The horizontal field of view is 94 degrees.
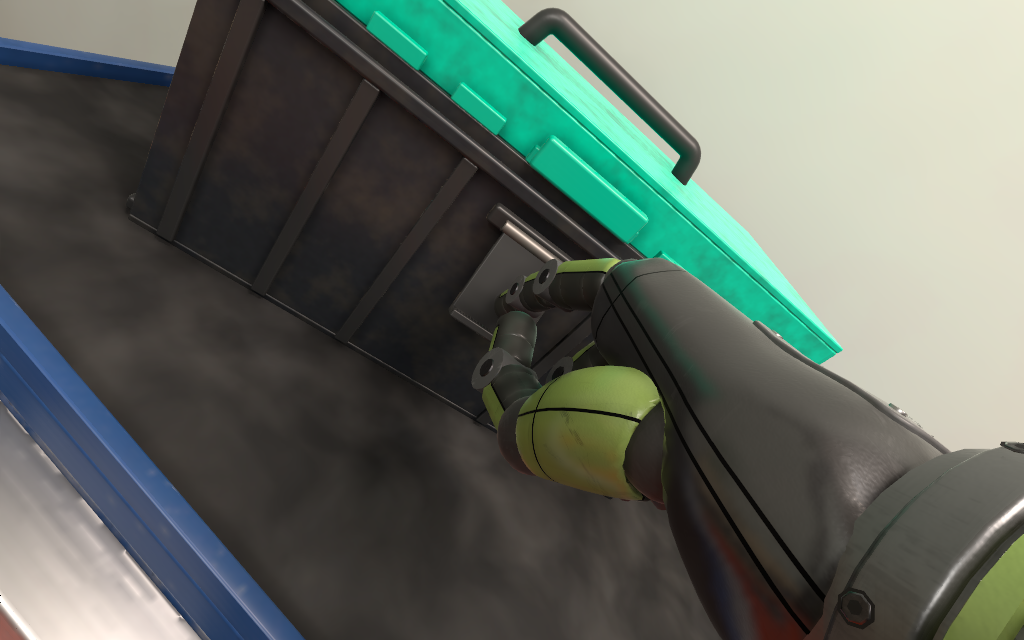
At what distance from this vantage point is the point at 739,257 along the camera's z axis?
23.5 cm

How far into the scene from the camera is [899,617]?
51 mm

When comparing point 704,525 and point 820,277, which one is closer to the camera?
point 704,525

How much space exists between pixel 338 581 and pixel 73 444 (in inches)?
4.36

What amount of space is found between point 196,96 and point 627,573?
1.144 ft

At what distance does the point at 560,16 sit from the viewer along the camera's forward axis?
0.799 feet

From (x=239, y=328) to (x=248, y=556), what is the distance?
4.40 inches

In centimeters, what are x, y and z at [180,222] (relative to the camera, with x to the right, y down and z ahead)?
(-16.5, -4.9, 23.9)

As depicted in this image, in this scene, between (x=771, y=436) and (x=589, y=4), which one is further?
(x=589, y=4)

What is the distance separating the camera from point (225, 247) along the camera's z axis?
0.810 ft

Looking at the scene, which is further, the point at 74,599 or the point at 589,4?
the point at 589,4

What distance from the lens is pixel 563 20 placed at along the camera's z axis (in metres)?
0.24

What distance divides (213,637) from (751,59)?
0.55 m

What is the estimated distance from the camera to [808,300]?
479 mm

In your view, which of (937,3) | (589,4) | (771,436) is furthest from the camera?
(589,4)

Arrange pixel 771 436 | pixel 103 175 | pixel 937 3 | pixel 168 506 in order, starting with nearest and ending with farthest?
pixel 771 436, pixel 168 506, pixel 103 175, pixel 937 3

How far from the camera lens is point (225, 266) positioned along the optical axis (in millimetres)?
254

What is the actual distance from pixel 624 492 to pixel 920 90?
19.49 inches

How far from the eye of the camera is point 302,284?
0.26 m

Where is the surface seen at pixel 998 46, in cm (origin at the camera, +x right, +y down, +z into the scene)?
(38.2, -21.5, 37.6)

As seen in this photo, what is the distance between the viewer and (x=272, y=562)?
185mm

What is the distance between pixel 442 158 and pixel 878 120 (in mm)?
418

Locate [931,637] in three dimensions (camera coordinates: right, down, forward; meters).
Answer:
(0.043, 0.033, 0.049)
